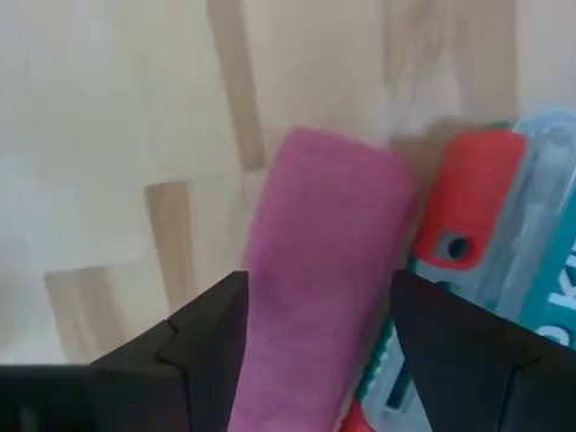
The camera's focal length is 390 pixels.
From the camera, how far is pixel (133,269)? 0.141m.
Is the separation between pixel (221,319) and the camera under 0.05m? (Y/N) N.
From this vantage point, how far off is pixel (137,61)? 0.129m.
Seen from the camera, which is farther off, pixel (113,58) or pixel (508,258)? Pixel (113,58).
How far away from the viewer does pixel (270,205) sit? 0.116m.
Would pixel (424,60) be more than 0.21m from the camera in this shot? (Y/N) N.
